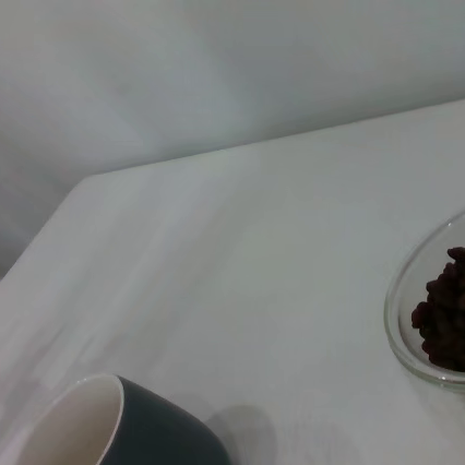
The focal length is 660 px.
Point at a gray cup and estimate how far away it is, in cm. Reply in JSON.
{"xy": [118, 464], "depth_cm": 28.4}
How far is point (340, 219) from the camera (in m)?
0.448
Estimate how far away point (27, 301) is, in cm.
72.1
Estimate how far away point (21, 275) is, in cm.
78.7
